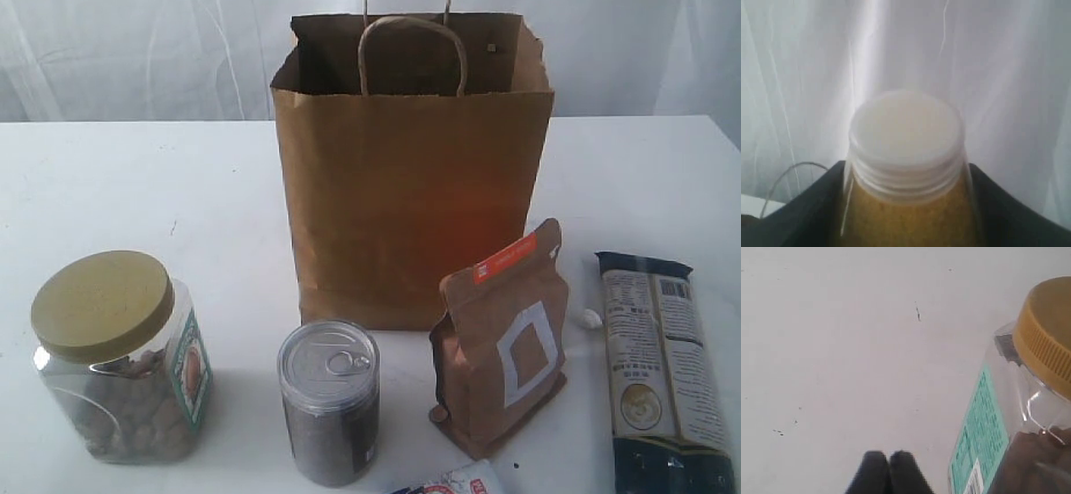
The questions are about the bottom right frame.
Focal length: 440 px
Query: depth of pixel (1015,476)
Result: 0.207m.
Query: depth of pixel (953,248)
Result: 0.652m.
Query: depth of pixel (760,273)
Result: 0.503m.
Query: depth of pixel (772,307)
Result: 0.451m.
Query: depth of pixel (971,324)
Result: 0.490m.
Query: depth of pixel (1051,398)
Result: 0.185m.
